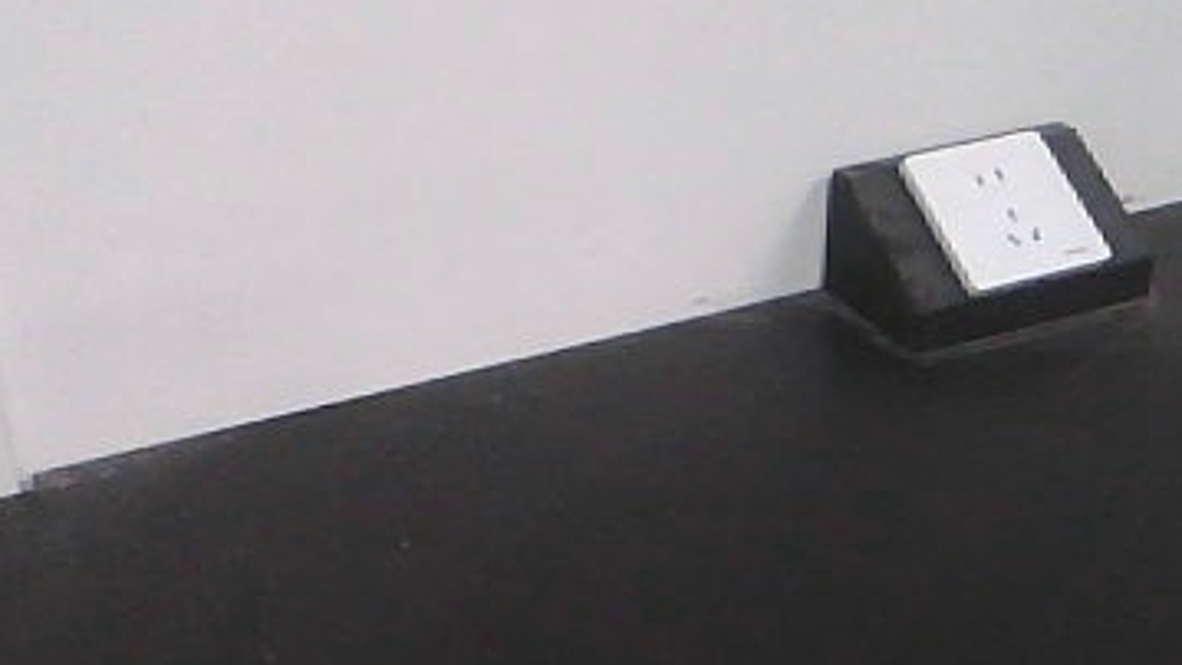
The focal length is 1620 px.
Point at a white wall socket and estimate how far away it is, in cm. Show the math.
Position in the image: (1005, 212)
Edges: (966, 145), (1043, 276)
Size in the image = √((1043 - 966)² + (276 - 145)²) = 152 px
True size ≈ 8.3 cm
Depth = focal length · true size / size in the image = 1620 · 8.3 / 152 = 88.5 cm
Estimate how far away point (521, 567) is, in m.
0.663
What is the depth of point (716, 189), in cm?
81.7
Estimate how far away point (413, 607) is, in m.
0.642
